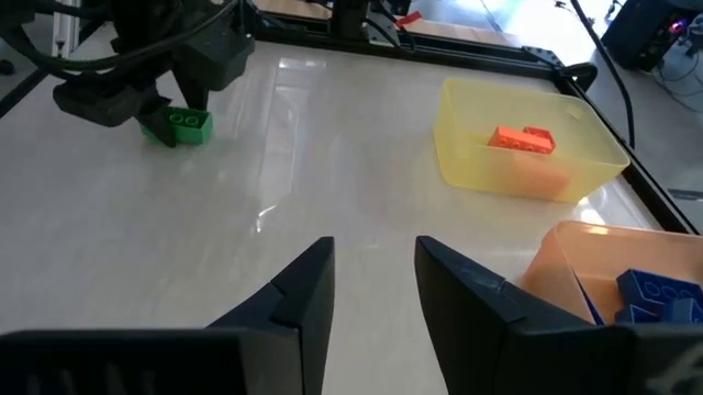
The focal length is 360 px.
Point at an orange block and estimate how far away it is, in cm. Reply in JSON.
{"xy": [511, 138], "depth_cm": 41.7}
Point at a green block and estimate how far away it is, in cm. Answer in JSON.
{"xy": [191, 121], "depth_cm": 37.1}
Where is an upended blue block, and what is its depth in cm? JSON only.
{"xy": [633, 314], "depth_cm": 28.8}
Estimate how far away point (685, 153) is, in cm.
209.6
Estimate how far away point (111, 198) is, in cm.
31.6
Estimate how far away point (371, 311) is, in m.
0.282
